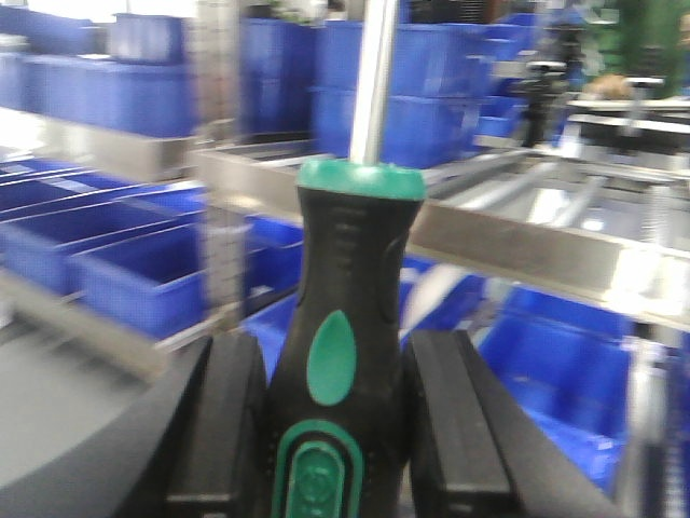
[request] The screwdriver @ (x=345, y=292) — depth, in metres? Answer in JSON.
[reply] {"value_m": 0.102}
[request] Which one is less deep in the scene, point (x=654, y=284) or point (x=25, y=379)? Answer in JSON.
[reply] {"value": "point (x=654, y=284)"}
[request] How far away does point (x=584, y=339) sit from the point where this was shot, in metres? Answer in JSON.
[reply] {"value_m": 1.567}
